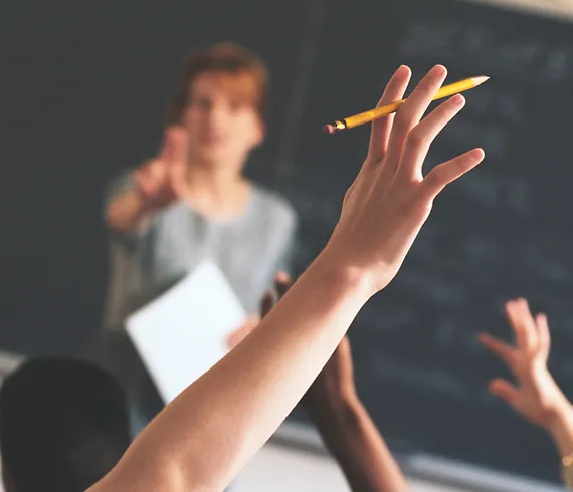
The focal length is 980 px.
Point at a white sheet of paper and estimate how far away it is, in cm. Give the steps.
Location: (186, 328)
Opposite edges: (152, 378), (223, 274)
Size in the image = √((223 − 152)² + (378 − 274)²) = 126 px
Real size ≈ 22.5 cm
Depth = focal length × real size / size in the image = 980 × 22.5 / 126 = 175.0 cm
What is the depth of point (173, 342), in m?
1.74
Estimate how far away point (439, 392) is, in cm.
180.8
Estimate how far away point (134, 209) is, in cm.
176.7
